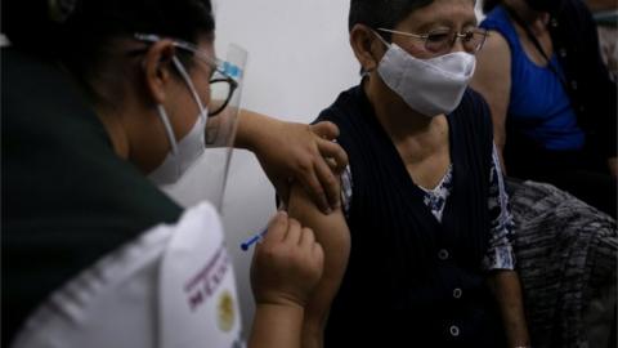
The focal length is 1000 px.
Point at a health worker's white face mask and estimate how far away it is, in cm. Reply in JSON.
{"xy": [186, 145], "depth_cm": 116.1}
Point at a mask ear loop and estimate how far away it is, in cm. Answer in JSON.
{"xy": [191, 88], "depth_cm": 112.0}
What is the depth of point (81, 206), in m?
0.939
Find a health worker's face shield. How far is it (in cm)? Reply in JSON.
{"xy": [213, 115], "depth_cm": 125.8}
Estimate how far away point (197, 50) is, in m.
1.111
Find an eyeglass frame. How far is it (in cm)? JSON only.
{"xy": [429, 34], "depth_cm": 149.9}
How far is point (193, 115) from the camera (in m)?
1.144
